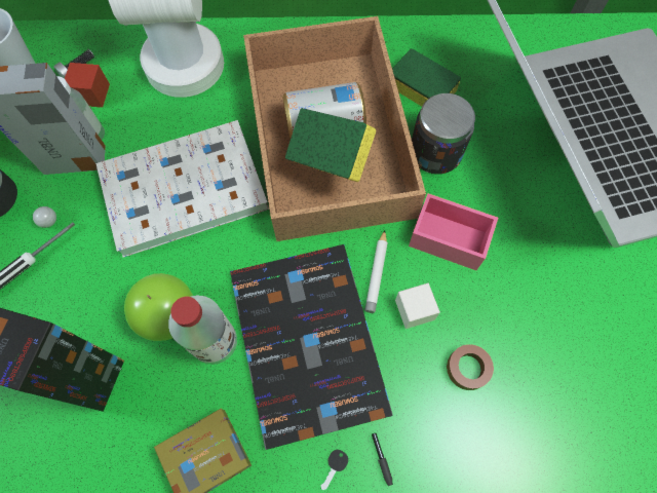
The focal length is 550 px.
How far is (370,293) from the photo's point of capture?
0.72 metres

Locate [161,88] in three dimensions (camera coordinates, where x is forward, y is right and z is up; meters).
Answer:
(0.838, -0.255, 0.241)

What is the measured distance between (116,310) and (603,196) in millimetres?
684

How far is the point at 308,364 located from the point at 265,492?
15.5 centimetres

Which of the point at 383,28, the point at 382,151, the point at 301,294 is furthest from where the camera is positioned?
the point at 383,28

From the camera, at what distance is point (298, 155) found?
2.378 feet

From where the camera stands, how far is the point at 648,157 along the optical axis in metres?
0.79

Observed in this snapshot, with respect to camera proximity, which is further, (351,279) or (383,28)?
(383,28)

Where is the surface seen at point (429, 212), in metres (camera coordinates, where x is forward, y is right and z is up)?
(0.769, 0.142, 0.048)

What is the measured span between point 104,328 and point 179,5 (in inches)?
16.82

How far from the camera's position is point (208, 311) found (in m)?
0.60

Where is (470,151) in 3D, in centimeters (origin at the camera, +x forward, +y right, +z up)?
(81.2, 21.0, 14.1)

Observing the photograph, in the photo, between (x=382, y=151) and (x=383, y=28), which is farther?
(x=383, y=28)

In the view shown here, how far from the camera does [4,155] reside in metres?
0.81

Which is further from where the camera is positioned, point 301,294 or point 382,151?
point 382,151

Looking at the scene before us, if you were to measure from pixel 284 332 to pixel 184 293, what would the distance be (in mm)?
135

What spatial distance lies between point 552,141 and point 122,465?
73.3cm

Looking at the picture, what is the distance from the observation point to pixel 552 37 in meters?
0.89

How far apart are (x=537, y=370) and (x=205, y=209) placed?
19.02 inches

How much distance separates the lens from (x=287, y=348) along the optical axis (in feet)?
2.28

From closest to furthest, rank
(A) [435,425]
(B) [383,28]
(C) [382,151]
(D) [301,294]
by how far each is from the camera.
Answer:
(A) [435,425]
(D) [301,294]
(C) [382,151]
(B) [383,28]

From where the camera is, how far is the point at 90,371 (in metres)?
0.62

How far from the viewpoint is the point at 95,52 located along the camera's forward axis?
885 mm
